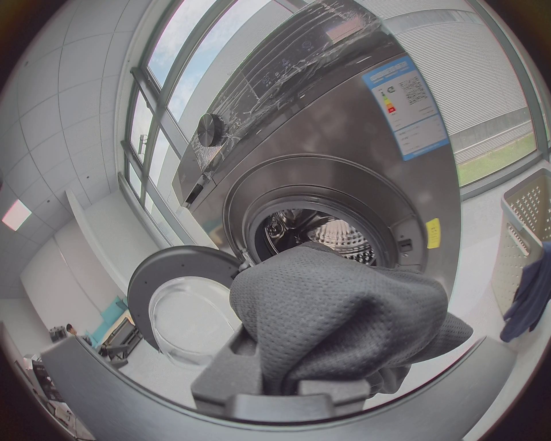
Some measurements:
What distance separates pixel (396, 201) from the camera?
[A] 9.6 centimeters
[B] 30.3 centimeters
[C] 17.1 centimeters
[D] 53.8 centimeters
C

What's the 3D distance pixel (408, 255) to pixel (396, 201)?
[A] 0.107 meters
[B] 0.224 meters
A

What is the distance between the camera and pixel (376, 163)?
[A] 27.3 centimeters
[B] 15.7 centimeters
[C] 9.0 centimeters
B

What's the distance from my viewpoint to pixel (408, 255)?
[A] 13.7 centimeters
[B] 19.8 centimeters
B

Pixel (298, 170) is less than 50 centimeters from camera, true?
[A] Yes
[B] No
A

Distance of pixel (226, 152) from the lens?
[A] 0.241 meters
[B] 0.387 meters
A

